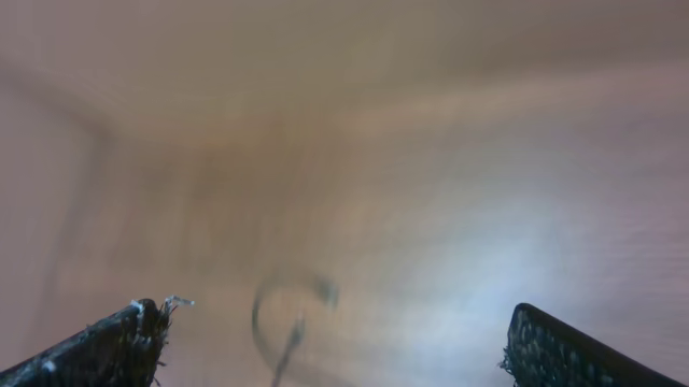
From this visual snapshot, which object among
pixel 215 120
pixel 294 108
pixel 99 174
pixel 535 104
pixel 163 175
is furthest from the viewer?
pixel 99 174

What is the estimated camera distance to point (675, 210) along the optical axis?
0.444 metres

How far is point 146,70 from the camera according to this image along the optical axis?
0.657 meters

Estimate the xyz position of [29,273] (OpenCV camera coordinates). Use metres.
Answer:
(-0.773, 0.203, 0.857)

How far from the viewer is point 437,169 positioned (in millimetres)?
602

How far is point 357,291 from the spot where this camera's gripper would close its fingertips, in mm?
496

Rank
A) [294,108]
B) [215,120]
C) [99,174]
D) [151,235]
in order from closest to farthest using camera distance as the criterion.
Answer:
[294,108] → [215,120] → [151,235] → [99,174]

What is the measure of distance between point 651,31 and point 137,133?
102.9cm

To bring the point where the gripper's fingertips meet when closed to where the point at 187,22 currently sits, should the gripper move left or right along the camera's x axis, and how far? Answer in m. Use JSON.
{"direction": "left", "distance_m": 0.238}

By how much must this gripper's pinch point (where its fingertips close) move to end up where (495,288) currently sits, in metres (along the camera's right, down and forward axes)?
(0.219, 0.102, 0.398)

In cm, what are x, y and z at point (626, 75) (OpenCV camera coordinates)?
(42.7, -17.5, 51.9)

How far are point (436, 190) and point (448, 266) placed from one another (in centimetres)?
12.8

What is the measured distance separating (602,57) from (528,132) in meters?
0.139

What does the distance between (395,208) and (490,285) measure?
0.632 feet

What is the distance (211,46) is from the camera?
58.0 centimetres

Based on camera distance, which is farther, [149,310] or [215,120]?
[215,120]

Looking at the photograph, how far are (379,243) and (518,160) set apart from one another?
258mm

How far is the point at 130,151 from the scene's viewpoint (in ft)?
3.220

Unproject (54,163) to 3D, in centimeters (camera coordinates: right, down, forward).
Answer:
(-76.3, -7.5, 91.9)

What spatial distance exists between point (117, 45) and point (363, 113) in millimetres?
454

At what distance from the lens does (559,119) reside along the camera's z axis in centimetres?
54.8

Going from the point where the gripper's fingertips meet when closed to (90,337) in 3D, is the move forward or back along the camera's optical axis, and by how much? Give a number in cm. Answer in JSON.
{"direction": "back", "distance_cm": 2.4}

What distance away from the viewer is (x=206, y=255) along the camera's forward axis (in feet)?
2.433

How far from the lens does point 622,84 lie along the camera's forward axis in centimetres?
52.6

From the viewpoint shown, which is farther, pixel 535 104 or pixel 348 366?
pixel 535 104

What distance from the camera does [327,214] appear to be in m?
0.657

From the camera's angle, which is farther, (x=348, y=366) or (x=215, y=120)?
(x=215, y=120)
